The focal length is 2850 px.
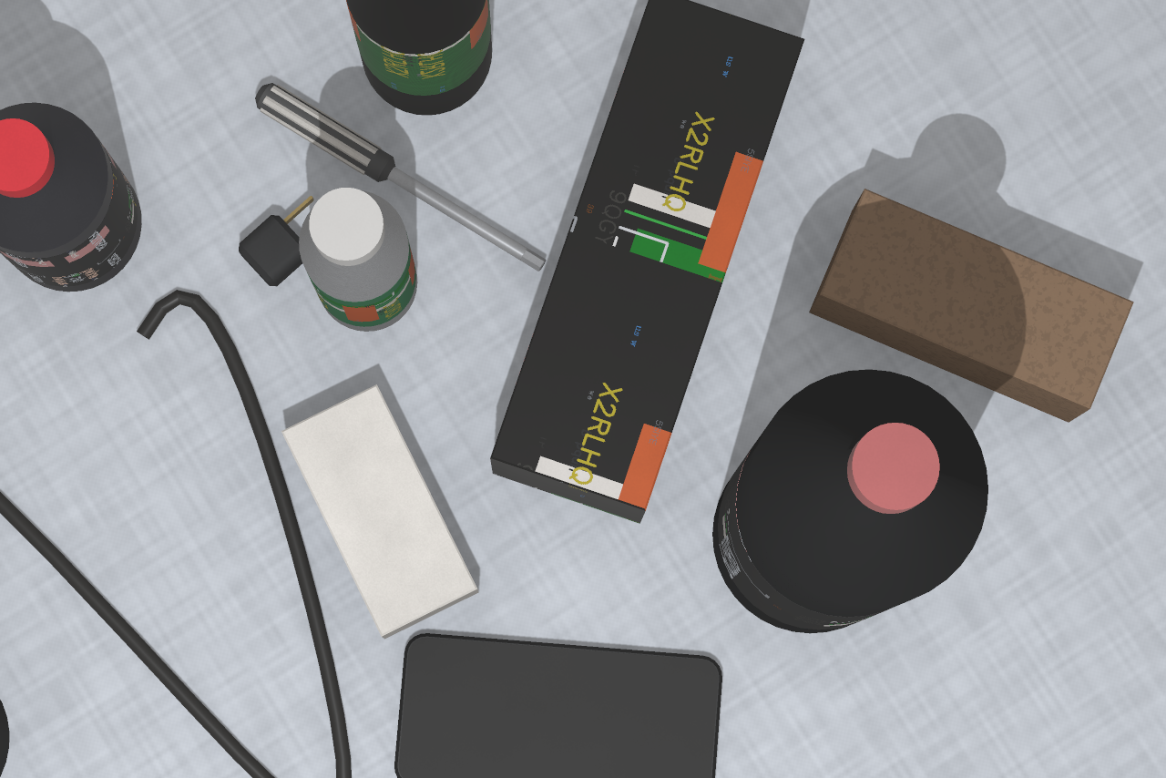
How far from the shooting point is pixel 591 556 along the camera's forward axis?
4.198 ft

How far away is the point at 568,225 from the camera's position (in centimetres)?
129.9

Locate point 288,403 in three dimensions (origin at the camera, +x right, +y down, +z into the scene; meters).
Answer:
(-0.133, 0.006, 1.286)

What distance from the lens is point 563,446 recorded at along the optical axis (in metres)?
1.215

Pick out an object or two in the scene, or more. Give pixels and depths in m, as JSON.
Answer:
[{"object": "charger", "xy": [274, 247], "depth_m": 1.277}, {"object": "screwdriver", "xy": [373, 162], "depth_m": 1.287}]

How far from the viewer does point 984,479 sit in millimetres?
1049

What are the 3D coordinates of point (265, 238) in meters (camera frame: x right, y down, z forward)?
(-0.142, -0.068, 1.278)

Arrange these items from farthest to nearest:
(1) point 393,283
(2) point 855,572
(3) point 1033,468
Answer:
(3) point 1033,468, (1) point 393,283, (2) point 855,572

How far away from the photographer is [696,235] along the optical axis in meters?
1.228

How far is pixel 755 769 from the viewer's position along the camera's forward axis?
1.269 metres

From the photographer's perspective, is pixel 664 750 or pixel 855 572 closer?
pixel 855 572

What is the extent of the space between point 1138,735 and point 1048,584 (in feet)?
0.256

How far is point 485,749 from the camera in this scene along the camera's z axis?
4.133 feet

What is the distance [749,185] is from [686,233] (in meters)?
0.035

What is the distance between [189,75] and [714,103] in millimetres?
248

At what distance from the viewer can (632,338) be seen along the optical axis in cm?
122.2

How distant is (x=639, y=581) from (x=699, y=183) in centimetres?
18.3

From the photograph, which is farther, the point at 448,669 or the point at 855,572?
the point at 448,669
